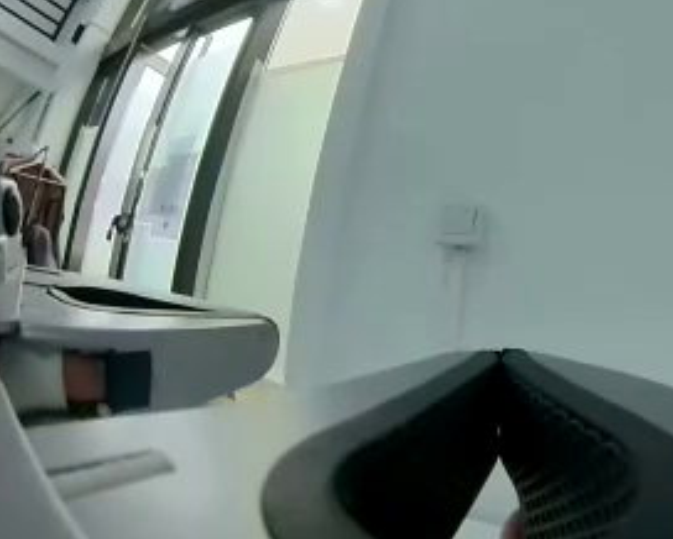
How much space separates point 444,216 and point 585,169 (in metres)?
0.276

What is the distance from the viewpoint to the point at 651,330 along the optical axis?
0.448m

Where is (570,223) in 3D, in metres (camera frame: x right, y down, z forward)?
(0.380, -0.063, 0.537)

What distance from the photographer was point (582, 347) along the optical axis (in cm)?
51.7

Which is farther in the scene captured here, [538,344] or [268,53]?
[268,53]

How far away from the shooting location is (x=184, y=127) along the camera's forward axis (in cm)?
195.7

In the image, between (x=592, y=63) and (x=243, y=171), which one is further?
(x=243, y=171)

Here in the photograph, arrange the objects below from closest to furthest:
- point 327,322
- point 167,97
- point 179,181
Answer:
1. point 327,322
2. point 179,181
3. point 167,97

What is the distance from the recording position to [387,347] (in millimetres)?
742

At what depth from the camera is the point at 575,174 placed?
531 millimetres

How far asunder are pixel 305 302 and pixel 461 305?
344 millimetres

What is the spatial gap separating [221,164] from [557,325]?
1.516 m

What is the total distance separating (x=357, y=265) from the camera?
799 mm

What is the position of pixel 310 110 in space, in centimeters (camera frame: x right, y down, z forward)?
(-12.7, -58.9, 140.0)

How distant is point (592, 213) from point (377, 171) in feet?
1.484

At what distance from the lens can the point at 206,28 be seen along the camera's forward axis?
2.012m

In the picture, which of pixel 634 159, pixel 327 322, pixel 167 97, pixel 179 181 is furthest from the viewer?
pixel 167 97

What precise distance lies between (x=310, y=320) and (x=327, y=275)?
0.330 feet

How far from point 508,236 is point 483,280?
91mm

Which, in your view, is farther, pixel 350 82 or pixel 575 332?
pixel 350 82

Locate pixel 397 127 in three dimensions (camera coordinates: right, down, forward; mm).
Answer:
(116, -302, 770)

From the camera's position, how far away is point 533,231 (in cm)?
57.8

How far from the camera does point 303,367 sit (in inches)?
33.42
